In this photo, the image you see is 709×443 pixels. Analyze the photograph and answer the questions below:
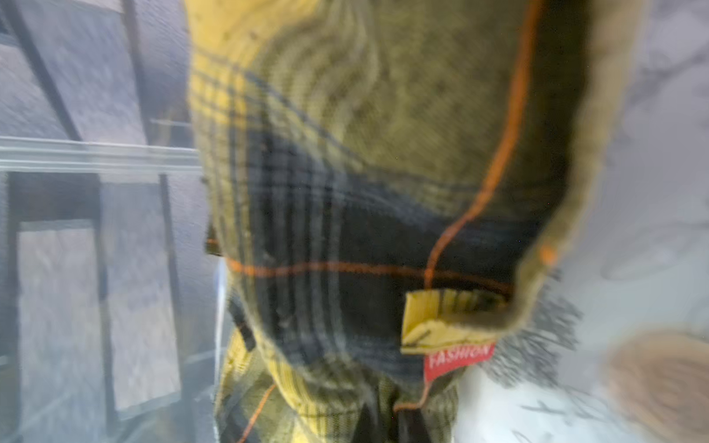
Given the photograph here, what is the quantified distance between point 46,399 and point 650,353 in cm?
67.0

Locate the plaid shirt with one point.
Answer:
(370,175)

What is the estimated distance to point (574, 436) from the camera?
0.079m

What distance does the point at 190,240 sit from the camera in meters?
0.591

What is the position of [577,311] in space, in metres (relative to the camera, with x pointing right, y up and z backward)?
(0.064, -0.024, -0.078)

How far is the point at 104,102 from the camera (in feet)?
1.503

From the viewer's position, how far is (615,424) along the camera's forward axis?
71mm

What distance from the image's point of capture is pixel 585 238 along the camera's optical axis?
2.96 inches

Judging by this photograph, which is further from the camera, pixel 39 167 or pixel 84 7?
pixel 39 167

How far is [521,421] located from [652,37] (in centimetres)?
10.9

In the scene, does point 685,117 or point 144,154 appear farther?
point 144,154

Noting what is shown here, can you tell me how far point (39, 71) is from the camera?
1.309 feet

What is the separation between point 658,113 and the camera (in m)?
0.062

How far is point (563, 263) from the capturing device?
0.080m

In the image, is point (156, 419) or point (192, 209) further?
point (192, 209)

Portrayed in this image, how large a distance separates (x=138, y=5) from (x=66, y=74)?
0.477 feet

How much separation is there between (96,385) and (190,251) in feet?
0.736

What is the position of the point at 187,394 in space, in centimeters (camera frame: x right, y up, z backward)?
(-28.0, -27.5, -52.3)
